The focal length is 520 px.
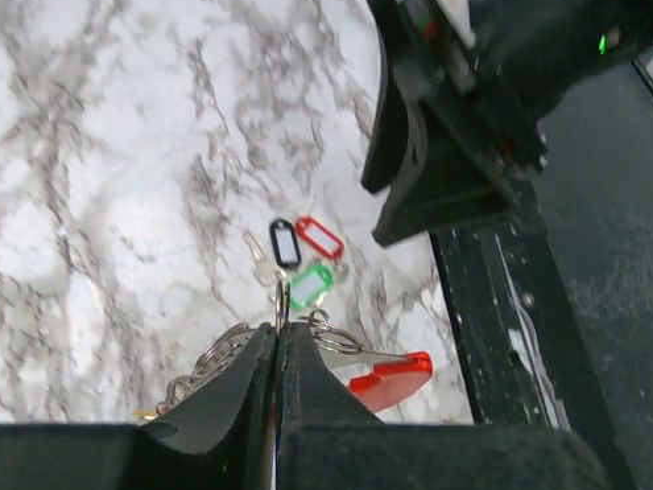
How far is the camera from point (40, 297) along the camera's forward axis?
1.153ft

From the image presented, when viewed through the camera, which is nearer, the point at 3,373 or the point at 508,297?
the point at 3,373

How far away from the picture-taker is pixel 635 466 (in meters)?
0.424

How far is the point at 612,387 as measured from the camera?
0.456 metres

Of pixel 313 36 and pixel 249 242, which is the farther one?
pixel 313 36

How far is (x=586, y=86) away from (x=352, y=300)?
0.457m

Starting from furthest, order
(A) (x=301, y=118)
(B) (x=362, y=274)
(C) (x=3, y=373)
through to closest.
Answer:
(A) (x=301, y=118) → (B) (x=362, y=274) → (C) (x=3, y=373)

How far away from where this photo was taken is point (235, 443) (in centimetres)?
6.7

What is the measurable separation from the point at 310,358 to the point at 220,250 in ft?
1.022

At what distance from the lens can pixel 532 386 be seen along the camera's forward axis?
43.5cm

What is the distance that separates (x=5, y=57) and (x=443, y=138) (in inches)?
15.95

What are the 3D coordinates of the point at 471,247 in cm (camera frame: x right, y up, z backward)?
(13.5, -0.3, -48.9)

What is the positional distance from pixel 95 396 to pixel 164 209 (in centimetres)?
15.5

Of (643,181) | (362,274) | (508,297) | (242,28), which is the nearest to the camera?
(362,274)

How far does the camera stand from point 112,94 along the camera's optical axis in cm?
45.4

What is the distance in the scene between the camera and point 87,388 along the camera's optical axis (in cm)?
33.2

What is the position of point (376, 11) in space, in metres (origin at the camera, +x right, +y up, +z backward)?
(0.023, 0.106, -0.241)

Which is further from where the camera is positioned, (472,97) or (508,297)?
(508,297)

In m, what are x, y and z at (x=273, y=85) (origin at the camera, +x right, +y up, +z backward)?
(-0.052, 0.156, -0.514)

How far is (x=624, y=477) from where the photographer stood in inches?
16.38

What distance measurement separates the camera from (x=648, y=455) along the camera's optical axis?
1.422 ft

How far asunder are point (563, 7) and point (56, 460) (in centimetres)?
23.4

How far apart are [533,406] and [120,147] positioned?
40.5cm
